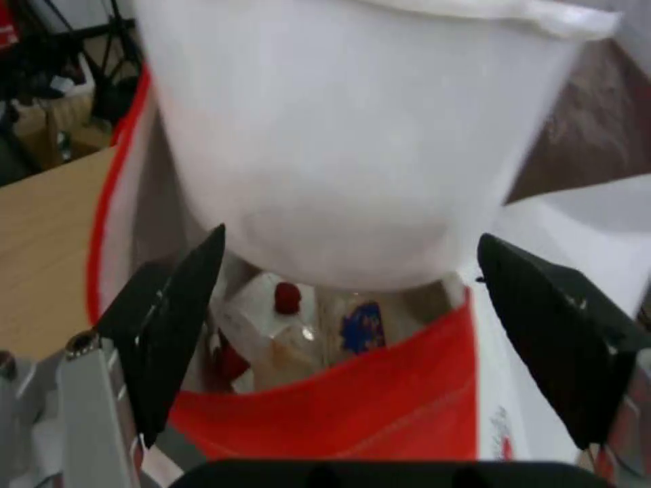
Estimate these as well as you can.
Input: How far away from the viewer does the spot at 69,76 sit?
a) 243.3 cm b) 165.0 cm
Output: b)
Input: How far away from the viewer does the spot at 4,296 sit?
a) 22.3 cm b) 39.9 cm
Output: b)
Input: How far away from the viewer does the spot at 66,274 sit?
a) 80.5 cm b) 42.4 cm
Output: b)
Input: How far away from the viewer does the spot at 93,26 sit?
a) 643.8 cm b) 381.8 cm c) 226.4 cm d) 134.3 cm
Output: c)
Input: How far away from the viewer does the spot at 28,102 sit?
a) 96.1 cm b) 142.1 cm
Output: b)
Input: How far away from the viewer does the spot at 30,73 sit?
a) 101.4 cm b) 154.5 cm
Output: b)
